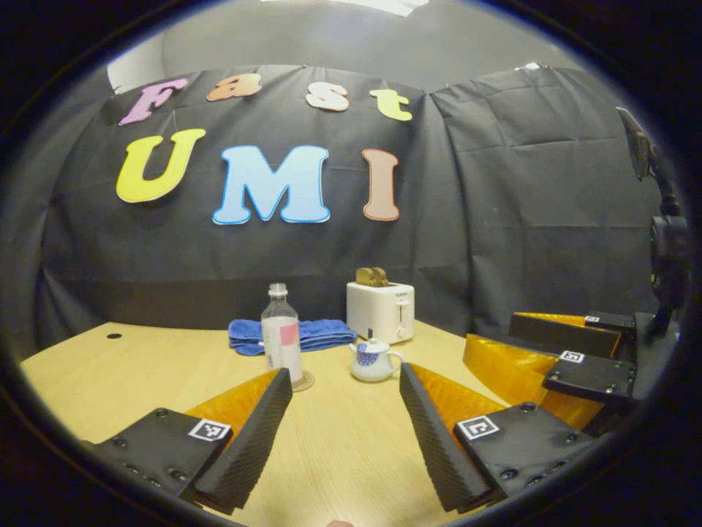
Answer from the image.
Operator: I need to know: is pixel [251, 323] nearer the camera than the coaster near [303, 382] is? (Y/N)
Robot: N
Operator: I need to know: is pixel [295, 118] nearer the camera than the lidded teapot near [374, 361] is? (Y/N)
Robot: N
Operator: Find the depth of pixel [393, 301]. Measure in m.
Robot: 0.589
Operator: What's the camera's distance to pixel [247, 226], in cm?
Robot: 68.2
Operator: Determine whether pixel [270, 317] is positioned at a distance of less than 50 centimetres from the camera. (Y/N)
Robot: Y
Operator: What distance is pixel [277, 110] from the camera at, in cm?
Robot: 71.0
